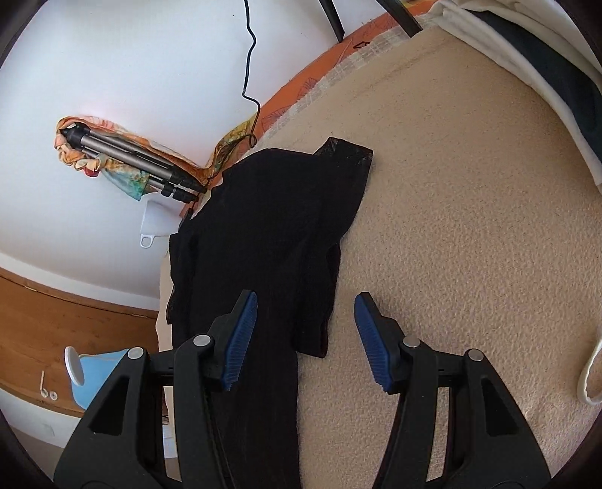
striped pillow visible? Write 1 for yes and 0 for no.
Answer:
0
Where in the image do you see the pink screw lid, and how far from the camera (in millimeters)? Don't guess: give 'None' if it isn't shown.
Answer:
None
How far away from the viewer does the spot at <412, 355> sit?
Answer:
65 millimeters from the camera.
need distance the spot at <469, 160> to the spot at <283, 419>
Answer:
Just about 201 millimeters.
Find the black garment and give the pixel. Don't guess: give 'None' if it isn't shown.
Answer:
<270, 233>
